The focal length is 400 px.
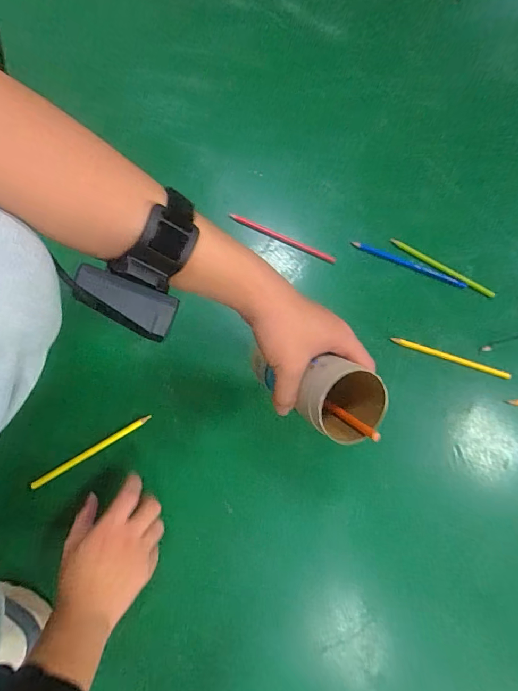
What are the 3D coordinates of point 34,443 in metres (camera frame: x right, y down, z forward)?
(-0.284, 0.124, 0.509)

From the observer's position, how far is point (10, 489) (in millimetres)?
494

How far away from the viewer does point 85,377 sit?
1.746ft

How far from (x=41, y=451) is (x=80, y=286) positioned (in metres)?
0.34

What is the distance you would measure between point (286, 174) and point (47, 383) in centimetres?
44.9

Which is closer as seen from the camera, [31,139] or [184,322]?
[31,139]

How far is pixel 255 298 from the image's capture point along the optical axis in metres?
0.31

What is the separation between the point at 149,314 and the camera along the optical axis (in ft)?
0.92

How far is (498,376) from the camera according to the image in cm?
54.3

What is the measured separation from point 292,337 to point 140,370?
0.953 feet

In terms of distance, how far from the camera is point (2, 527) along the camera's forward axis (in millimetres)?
490

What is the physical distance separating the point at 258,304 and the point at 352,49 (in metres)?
0.50

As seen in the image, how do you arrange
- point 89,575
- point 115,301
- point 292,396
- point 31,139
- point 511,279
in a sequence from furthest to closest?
point 511,279, point 89,575, point 292,396, point 115,301, point 31,139

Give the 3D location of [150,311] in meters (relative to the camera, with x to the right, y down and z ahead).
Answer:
(-0.076, -0.024, 0.279)

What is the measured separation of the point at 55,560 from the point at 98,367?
0.24 metres

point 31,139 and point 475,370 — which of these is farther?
point 475,370

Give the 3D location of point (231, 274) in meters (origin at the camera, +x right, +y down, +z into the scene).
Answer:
(-0.021, -0.053, 0.303)

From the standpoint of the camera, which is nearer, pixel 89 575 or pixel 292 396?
pixel 292 396

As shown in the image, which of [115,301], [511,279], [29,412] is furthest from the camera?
[511,279]

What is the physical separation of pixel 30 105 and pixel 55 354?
357 mm

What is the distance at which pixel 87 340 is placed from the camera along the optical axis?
1.738 feet

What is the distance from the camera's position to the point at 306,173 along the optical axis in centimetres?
60.4

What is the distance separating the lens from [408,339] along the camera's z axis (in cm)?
54.7
